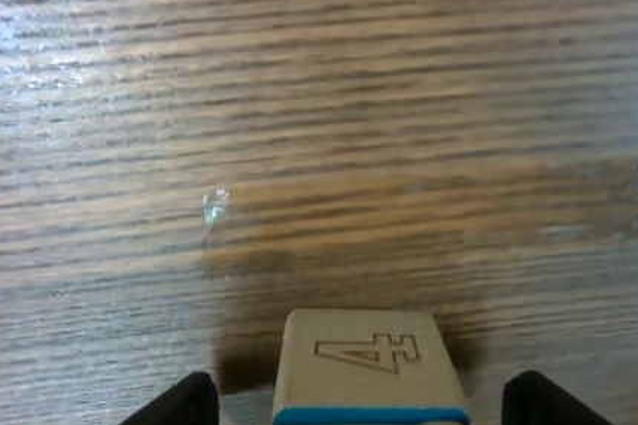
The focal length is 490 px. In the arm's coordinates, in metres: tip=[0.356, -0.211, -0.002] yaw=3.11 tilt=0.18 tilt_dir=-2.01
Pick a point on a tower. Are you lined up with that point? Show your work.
Tower: at (368, 348)
Where the gripper would land: (363, 369)
Gap right in the image ≈ 0.001 m
Gap up in the image ≈ 0.014 m
Image right, in the arm's axes = (cos(yaw), sin(yaw)) = (cos(3.11), sin(3.11)) = (-1.000, 0.032)
Image up, in the arm's axes = (-sin(yaw), cos(yaw)) = (-0.032, -1.000)
Move = gap right × image right + gap up × image up = 0.001 × (-1.000, 0.032) + 0.014 × (-0.032, -1.000) = (-0.001, -0.014) m
Goal = tip + move = (0.356, -0.211) + (-0.001, -0.014) = (0.355, -0.225) m
Length of the move = √((-0.001)² + (-0.014)²) = 0.014 m
Lined up (within 0.02 m)? 0.014 < 0.02, so yes
